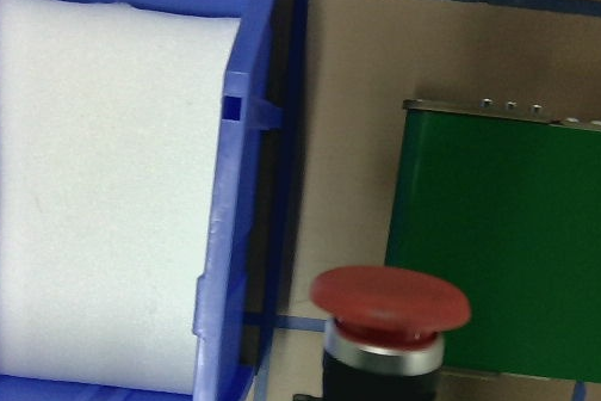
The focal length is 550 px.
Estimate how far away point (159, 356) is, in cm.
39.1
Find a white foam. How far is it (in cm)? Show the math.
Location: (107, 91)
Opposite edges: (76, 379), (116, 5)
Size in the image = √((116 − 76)² + (379 − 5)²) = 376 px
Physical size ≈ 25.6 cm
Depth = focal length × physical size ÷ size in the image = 550 × 25.6 ÷ 376 = 37.4 cm
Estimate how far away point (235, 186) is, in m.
0.26
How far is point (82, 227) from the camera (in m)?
0.38
